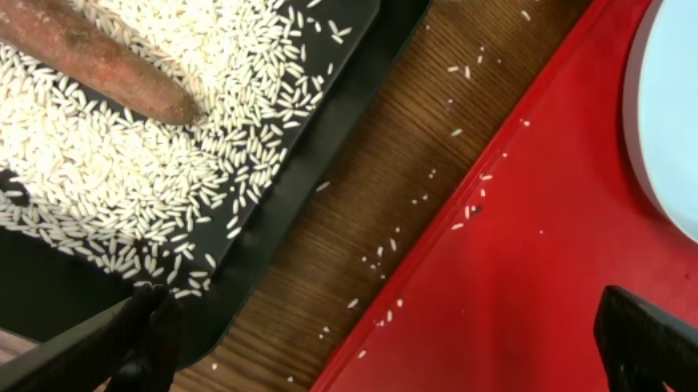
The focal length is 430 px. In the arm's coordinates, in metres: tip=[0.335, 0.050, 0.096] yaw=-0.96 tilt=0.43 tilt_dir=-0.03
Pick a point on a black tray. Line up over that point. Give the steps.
Black tray: pixel (35, 290)
Spot straight below the gripper: (324, 203)
Gap right in the picture ≈ -0.107 m
Gap up in the picture ≈ -0.023 m
Picture right, in the arm's axes = (cos(yaw), sin(yaw)) = (cos(-0.96), sin(-0.96)) = (0.574, -0.819)
Picture up, in the arm's axes = (-sin(yaw), cos(yaw)) = (0.819, 0.574)
Move = gap right × picture right + gap up × picture up = -0.107 × (0.574, -0.819) + (-0.023) × (0.819, 0.574) = (-0.080, 0.074) m
New position = tip + move = (0.335, 0.050) + (-0.080, 0.074) = (0.255, 0.124) m
Length of the move = √((-0.080)² + 0.074²) = 0.109 m
Lined up to begin with (within 0.02 m)? 0.109 ≥ 0.02, so no
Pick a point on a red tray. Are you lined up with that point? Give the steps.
Red tray: pixel (497, 282)
Spot straight below the gripper: (324, 203)
Gap right in the picture ≈ 0.089 m
Gap up in the picture ≈ -0.047 m
Picture right, in the arm's axes = (cos(yaw), sin(yaw)) = (cos(-0.96), sin(-0.96)) = (0.574, -0.819)
Picture up, in the arm's axes = (-sin(yaw), cos(yaw)) = (0.819, 0.574)
Move = gap right × picture right + gap up × picture up = 0.089 × (0.574, -0.819) + (-0.047) × (0.819, 0.574) = (0.013, -0.100) m
New position = tip + move = (0.335, 0.050) + (0.013, -0.100) = (0.348, -0.050) m
Length of the move = √(0.013² + (-0.100)²) = 0.101 m
Lined up (within 0.02 m)? 0.101 ≥ 0.02, so no
